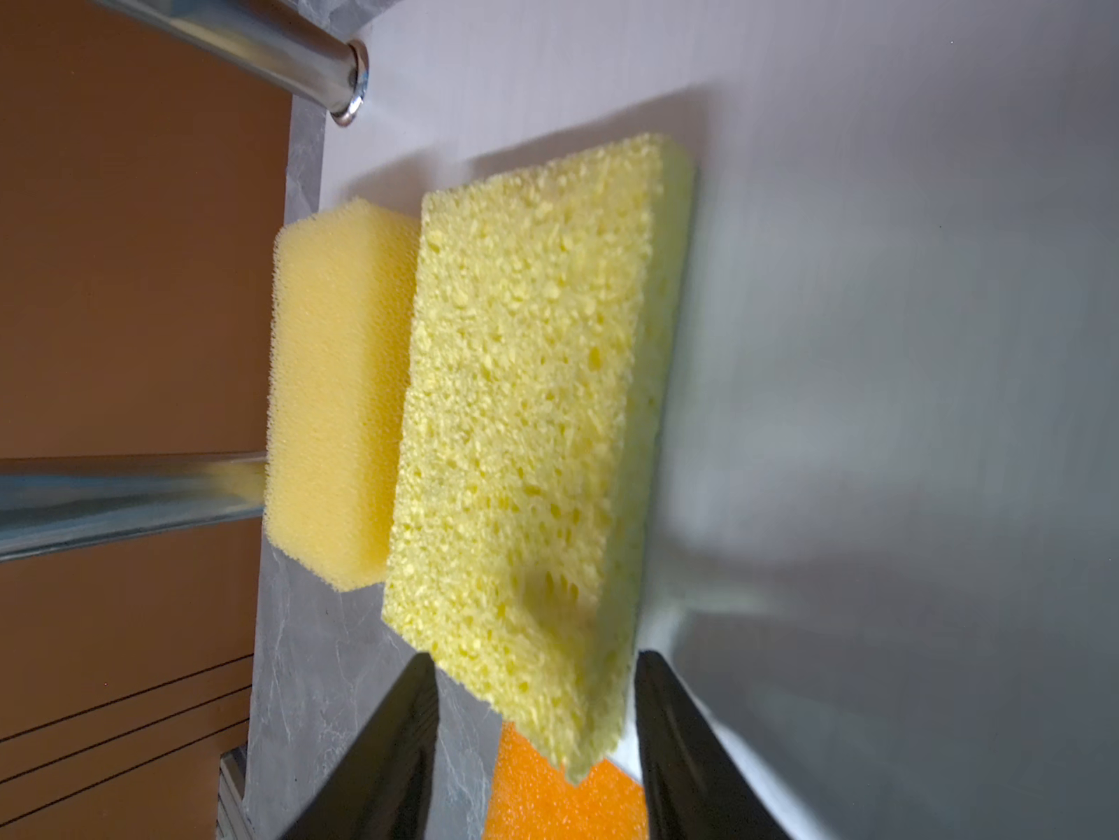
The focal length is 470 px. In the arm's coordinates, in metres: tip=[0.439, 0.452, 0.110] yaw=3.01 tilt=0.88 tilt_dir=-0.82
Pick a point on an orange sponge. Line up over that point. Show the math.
Orange sponge: at (539, 806)
Where the gripper would land: (559, 659)
Gap right in the image ≈ -0.061 m
Gap up in the image ≈ -0.092 m
Image right, in the arm's axes = (cos(yaw), sin(yaw)) = (cos(3.01), sin(3.01)) = (-0.991, 0.131)
Image up, in the arm's axes = (-sin(yaw), cos(yaw)) = (-0.131, -0.991)
Move = gap right · image right + gap up · image up = -0.061 · (-0.991, 0.131) + (-0.092) · (-0.131, -0.991) = (0.073, 0.083) m
New position = tip + move = (0.439, 0.452) + (0.073, 0.083) = (0.512, 0.535) m
Length of the move = √(0.073² + 0.083²) = 0.111 m
Lined up already (within 0.02 m)? 0.111 ≥ 0.02, so no
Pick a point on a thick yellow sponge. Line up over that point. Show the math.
Thick yellow sponge: at (553, 249)
Where the gripper would land: (559, 659)
Gap right in the image ≈ 0.000 m
Gap up in the image ≈ 0.083 m
Image right, in the arm's axes = (cos(yaw), sin(yaw)) = (cos(3.01), sin(3.01)) = (-0.991, 0.131)
Image up, in the arm's axes = (-sin(yaw), cos(yaw)) = (-0.131, -0.991)
Move = gap right · image right + gap up · image up = 0.000 · (-0.991, 0.131) + 0.083 · (-0.131, -0.991) = (-0.011, -0.082) m
New position = tip + move = (0.439, 0.452) + (-0.011, -0.082) = (0.428, 0.370) m
Length of the move = √((-0.011)² + (-0.082)²) = 0.083 m
Lined up already (within 0.02 m)? 0.083 ≥ 0.02, so no
